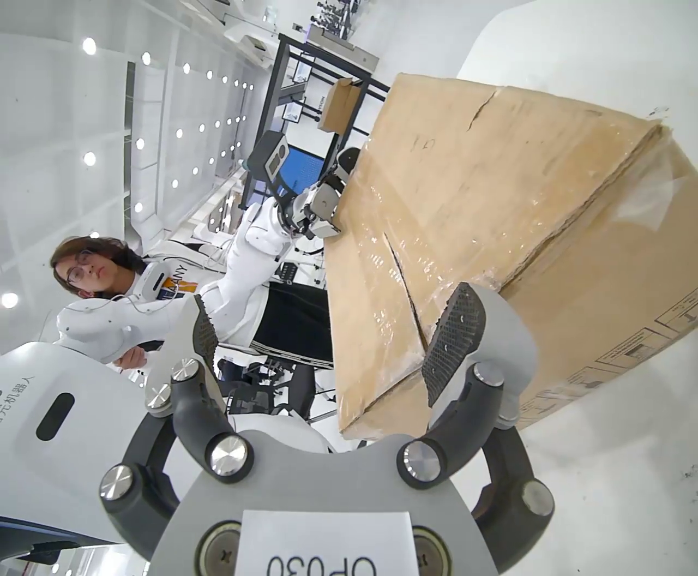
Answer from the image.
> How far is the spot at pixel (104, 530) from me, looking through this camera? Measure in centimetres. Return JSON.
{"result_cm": 31.4}
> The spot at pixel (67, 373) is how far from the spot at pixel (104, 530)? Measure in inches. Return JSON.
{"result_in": 8.9}
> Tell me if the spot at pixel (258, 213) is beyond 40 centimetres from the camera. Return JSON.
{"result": true}
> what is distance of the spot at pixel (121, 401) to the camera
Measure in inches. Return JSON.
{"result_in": 16.1}
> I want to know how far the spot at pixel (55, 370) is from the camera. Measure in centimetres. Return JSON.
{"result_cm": 37.2}
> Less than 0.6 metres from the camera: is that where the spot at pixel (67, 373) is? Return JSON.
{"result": true}
